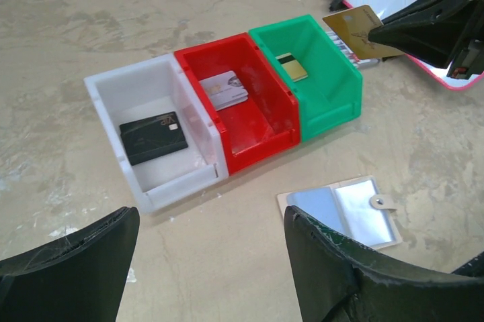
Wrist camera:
[request] If the robot picked up the gold card at 353,30 and set it down at the pale card at 225,90, would the object move farther from the camera or closer to the camera?
[reply] Farther.
[request] The gold card at 353,30: which way does the black card at 153,137 have to move to get there, right or left?
[reply] Right.
[request] Is the green bin at 333,83 left of the claw?
[reply] No.
[request] Would a 19 inches advance along the gripper axis move the fingertips beyond the level of the black card at 153,137?
[reply] Yes.
[request] For the black card at 153,137 to end up at the card holder at 339,211, does it shift right or left?
[reply] Right.
[request] Judging by the picture, is the gripper right of the white bin at 107,90 or left of it?
[reply] Right.
